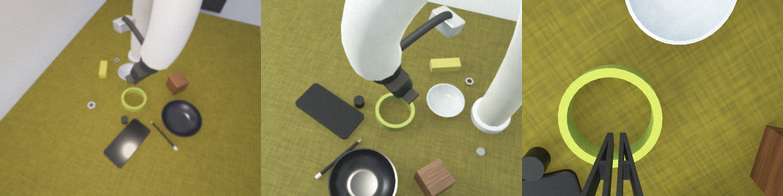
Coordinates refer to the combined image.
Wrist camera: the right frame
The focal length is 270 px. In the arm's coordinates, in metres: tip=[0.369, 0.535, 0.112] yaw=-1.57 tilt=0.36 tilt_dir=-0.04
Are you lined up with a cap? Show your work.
Cap: at (534, 164)
Where the gripper would land: (621, 100)
Offset right in the picture ≈ -0.080 m
Offset up in the picture ≈ -0.055 m
Picture right, in the arm's axes = (cos(yaw), sin(yaw)) = (cos(-1.57), sin(-1.57)) = (0.001, -1.000)
Picture up, in the arm's axes = (-sin(yaw), cos(yaw)) = (1.000, 0.001)
Move = offset right · picture right + offset up · picture up = -0.080 · (0.001, -1.000) + (-0.055) · (1.000, 0.001) = (-0.055, 0.080) m
New position = tip + move = (0.369, 0.535) + (-0.055, 0.080) = (0.314, 0.615) m
Length of the move = √((-0.055)² + 0.080²) = 0.097 m
Lined up (within 0.02 m)? 0.097 ≥ 0.02, so no
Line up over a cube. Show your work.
Cube: at (779, 163)
Where the gripper would land: (621, 100)
Offset right in the picture ≈ 0.135 m
Offset up in the picture ≈ -0.047 m
Picture right, in the arm's axes = (cos(yaw), sin(yaw)) = (cos(-1.57), sin(-1.57)) = (0.001, -1.000)
Picture up, in the arm's axes = (-sin(yaw), cos(yaw)) = (1.000, 0.001)
Move = offset right · picture right + offset up · picture up = 0.135 · (0.001, -1.000) + (-0.047) · (1.000, 0.001) = (-0.047, -0.135) m
New position = tip + move = (0.369, 0.535) + (-0.047, -0.135) = (0.322, 0.400) m
Length of the move = √((-0.047)² + (-0.135)²) = 0.143 m
Lined up to begin with (within 0.02 m)? 0.143 ≥ 0.02, so no
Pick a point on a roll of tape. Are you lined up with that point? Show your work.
Roll of tape: at (588, 147)
Where the gripper would land: (621, 100)
Offset right in the picture ≈ -0.032 m
Offset up in the picture ≈ -0.043 m
Picture right, in the arm's axes = (cos(yaw), sin(yaw)) = (cos(-1.57), sin(-1.57)) = (0.001, -1.000)
Picture up, in the arm's axes = (-sin(yaw), cos(yaw)) = (1.000, 0.001)
Move = offset right · picture right + offset up · picture up = -0.032 · (0.001, -1.000) + (-0.043) · (1.000, 0.001) = (-0.043, 0.032) m
New position = tip + move = (0.369, 0.535) + (-0.043, 0.032) = (0.326, 0.567) m
Length of the move = √((-0.043)² + 0.032²) = 0.054 m
Lined up (within 0.02 m)? 0.054 ≥ 0.02, so no
